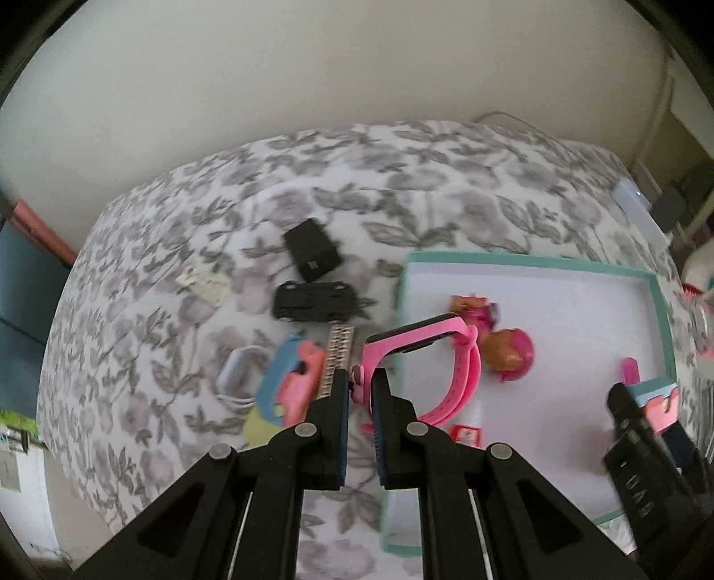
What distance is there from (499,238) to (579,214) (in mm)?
136

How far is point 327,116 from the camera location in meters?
0.39

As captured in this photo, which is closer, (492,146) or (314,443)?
(314,443)

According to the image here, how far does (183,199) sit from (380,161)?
348 millimetres

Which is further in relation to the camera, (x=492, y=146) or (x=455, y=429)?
(x=492, y=146)

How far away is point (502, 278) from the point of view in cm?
22.5

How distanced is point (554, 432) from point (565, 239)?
201 mm

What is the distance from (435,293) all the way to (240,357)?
17.8 cm

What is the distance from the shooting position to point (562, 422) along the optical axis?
16.4 cm

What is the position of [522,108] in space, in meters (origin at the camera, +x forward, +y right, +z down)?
(0.305, 0.281, -0.334)

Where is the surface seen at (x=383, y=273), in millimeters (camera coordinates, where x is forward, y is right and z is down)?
(253, 26, -31)

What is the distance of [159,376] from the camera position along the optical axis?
0.25 metres

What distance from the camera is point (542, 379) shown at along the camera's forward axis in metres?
0.18

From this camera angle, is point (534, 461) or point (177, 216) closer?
point (534, 461)

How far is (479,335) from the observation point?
0.18 metres

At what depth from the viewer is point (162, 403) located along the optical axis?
23.7cm

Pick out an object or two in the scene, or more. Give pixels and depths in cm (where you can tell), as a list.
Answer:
- pink watch [429, 370]: 20.7 cm
- teal-rimmed tray [527, 263]: 20.7 cm
- blue-and-coral block [661, 399]

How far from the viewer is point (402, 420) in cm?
8.5
